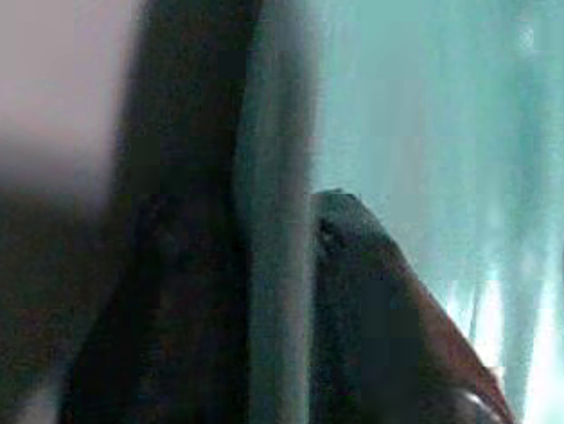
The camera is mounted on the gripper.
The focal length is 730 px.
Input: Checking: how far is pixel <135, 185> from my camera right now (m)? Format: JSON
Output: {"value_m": 0.089}
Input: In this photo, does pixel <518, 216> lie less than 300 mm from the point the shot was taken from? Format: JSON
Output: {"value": true}
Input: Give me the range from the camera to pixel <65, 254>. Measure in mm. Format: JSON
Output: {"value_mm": 82}
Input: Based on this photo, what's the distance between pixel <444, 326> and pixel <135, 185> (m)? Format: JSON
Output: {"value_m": 0.041}
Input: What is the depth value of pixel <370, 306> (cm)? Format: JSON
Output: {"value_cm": 6.7}
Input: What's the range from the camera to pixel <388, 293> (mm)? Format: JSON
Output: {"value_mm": 69}
